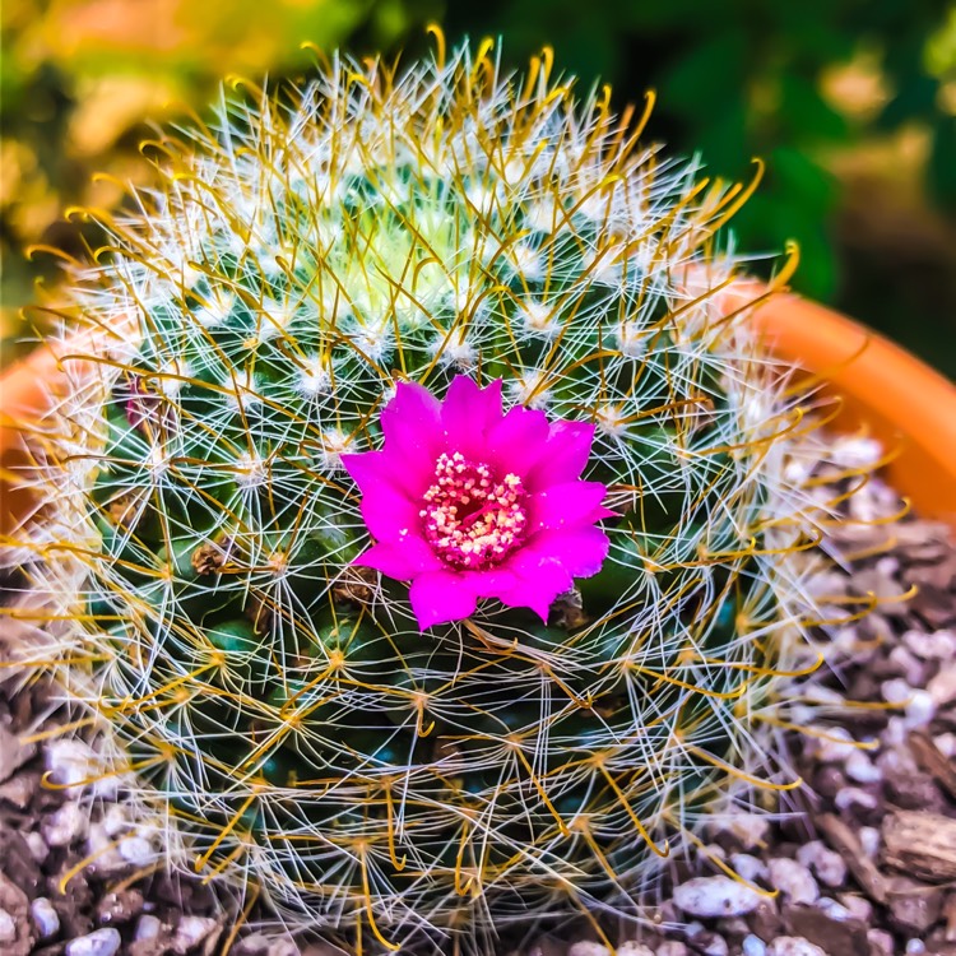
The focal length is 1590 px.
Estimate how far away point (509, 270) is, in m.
0.13
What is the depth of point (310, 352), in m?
0.12
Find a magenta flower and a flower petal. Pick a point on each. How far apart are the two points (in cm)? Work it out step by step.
Magenta flower: pixel (479, 501), depth ≈ 11.9 cm
Flower petal: pixel (413, 434), depth ≈ 11.7 cm
Offset across the image ≈ 0.7 cm
Depth offset = 11.9 − 11.7 = 0.2 cm
Total distance = √(offset across the image² + depth offset²) = √(0.7² + 0.2²) = 0.7 cm
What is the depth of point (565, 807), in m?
0.13
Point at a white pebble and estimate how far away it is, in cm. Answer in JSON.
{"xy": [717, 898], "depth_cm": 13.6}
